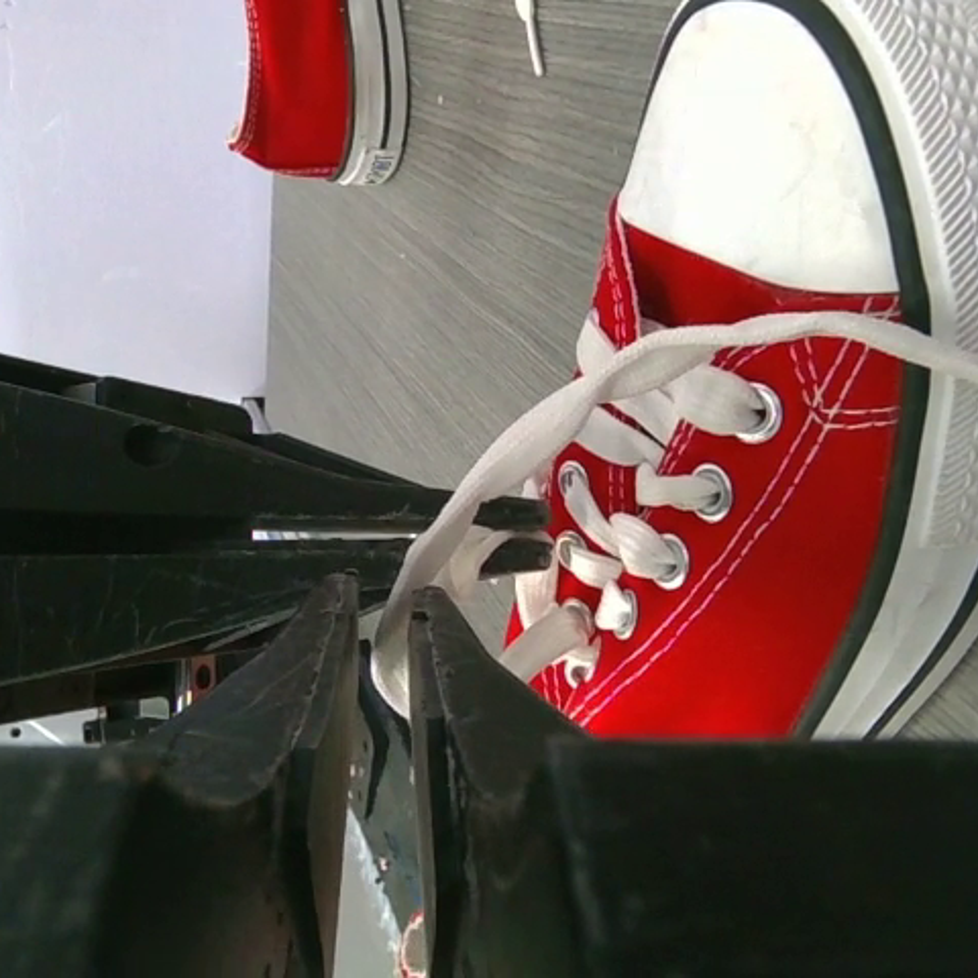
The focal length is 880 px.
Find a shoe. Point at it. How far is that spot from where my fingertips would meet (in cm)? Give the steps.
Where the fingertips would meet: at (379, 591), depth ≈ 14.9 cm
Shoe: at (324, 106), depth ≈ 36.2 cm
Ahead = object depth − fingertip depth = 36.2 − 14.9 = 21.3 cm
Right of the fingertips ≈ -2.7 cm
Down from the fingertips ≈ -17.5 cm
Total distance = √(ahead² + right² + down²) = √(21.3² + (-2.7)² + (-17.5)²) = 27.7 cm
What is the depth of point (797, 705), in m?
0.154
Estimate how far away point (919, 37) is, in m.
0.115
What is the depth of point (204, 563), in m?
0.160
